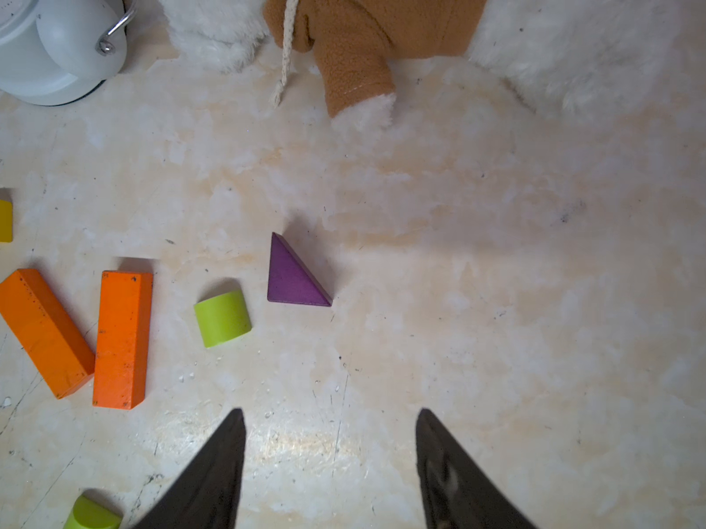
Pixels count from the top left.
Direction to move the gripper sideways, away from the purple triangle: right.
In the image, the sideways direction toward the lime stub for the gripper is left.
